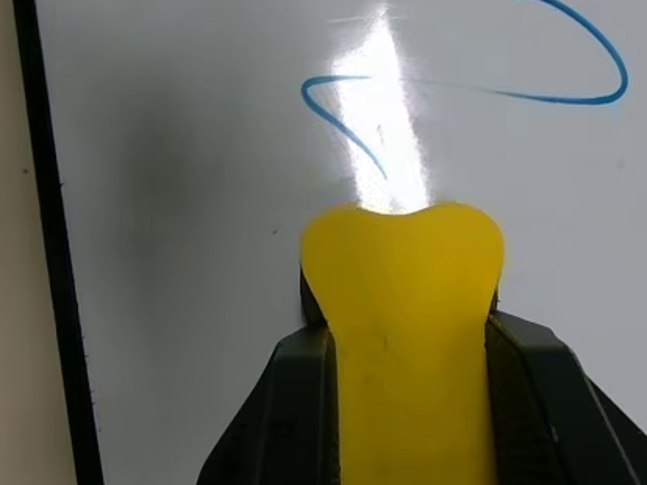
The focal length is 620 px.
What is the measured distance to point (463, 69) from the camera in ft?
0.441

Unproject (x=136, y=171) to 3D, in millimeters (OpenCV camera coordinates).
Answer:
(-38, -14, 129)

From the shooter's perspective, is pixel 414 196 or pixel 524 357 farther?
pixel 414 196

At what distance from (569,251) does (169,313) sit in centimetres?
8.1

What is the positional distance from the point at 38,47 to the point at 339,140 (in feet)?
0.223

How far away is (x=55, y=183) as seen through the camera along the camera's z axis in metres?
0.129

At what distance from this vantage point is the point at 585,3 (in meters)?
0.138

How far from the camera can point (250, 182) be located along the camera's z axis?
12.8 cm

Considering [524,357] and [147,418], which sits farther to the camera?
[147,418]

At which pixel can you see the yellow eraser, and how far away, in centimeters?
(402, 379), 8.9 centimeters

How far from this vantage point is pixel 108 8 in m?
0.138

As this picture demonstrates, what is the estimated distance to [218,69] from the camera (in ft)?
0.441

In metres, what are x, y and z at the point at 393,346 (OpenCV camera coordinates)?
(0.010, 0.016, 0.092)

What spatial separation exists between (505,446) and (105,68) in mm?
110

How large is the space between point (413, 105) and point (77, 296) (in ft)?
0.260

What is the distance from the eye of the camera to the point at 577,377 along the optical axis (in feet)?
0.239

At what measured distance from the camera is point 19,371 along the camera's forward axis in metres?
0.119
